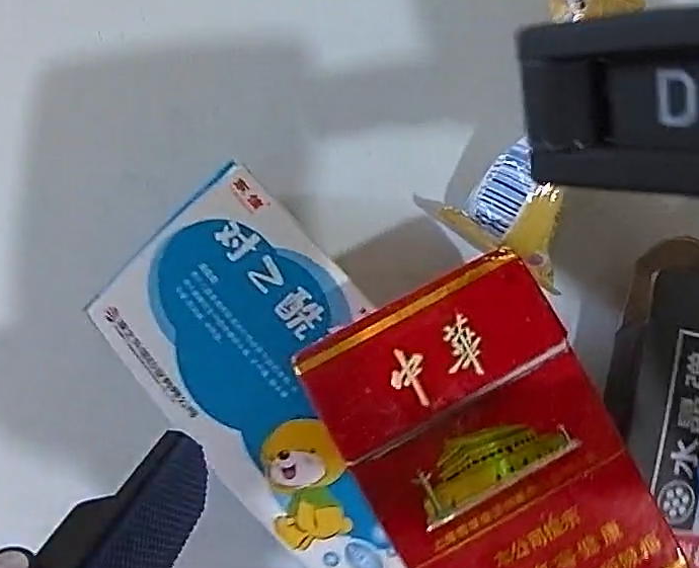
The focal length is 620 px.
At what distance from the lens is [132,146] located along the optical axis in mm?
191

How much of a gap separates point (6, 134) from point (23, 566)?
0.17 meters

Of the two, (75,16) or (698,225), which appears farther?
(75,16)

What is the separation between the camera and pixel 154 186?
18.8 centimetres

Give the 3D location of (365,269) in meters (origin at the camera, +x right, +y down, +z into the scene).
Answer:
(0.005, -0.004, 0.182)

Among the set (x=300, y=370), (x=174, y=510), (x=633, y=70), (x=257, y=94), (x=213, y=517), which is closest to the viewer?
(x=633, y=70)

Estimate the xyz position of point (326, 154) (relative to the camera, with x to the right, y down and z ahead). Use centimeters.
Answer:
(-0.7, -3.9, 18.8)

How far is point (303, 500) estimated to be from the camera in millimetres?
152

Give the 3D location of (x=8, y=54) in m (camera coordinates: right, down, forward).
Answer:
(-0.133, -0.083, 0.199)

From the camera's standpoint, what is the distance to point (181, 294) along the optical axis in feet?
0.53

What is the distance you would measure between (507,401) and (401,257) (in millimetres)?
64

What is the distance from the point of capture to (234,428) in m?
0.15

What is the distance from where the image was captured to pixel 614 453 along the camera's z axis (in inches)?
4.90

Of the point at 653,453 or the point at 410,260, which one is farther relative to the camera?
the point at 410,260

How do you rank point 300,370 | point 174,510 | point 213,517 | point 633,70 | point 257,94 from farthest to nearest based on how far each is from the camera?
point 257,94
point 213,517
point 300,370
point 174,510
point 633,70

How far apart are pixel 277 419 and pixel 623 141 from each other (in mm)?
114

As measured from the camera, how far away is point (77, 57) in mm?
198

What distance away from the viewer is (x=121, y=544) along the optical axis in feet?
0.29

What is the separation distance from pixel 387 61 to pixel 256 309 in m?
0.09

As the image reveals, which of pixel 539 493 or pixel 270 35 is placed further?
pixel 270 35

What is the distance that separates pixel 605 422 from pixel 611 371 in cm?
4.8

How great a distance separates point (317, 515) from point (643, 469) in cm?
8.5

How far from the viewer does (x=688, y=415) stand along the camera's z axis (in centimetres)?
14.5
